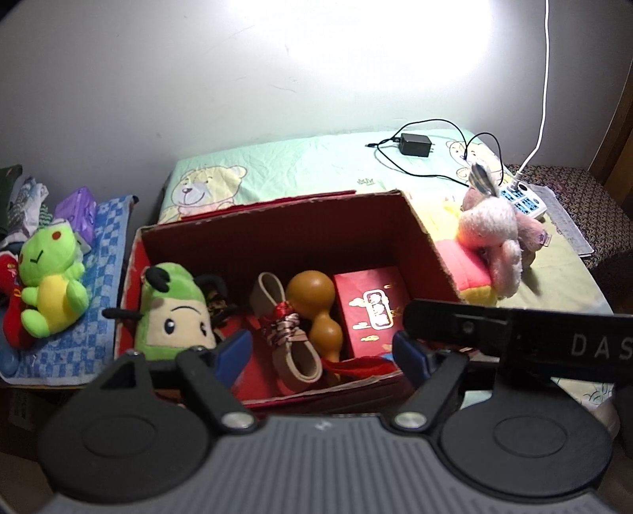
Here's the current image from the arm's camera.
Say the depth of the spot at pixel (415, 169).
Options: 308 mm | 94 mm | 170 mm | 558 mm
558 mm
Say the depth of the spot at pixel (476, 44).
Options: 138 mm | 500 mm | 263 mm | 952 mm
500 mm
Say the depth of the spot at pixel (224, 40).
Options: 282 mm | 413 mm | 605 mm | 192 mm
413 mm
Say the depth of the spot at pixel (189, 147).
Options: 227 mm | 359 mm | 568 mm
568 mm
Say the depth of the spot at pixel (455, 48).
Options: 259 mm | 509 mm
509 mm
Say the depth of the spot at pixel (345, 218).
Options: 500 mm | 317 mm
317 mm
